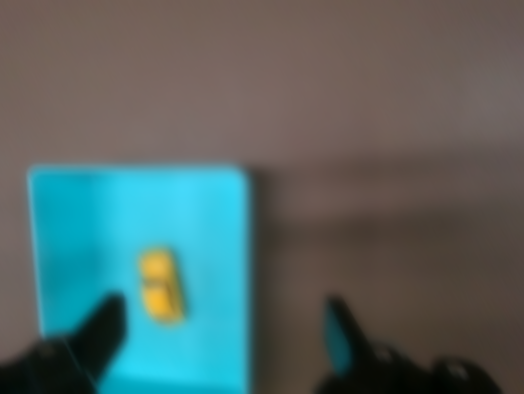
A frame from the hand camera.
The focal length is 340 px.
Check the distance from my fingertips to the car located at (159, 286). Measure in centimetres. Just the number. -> 29.4
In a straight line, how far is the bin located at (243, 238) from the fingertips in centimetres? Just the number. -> 18.1
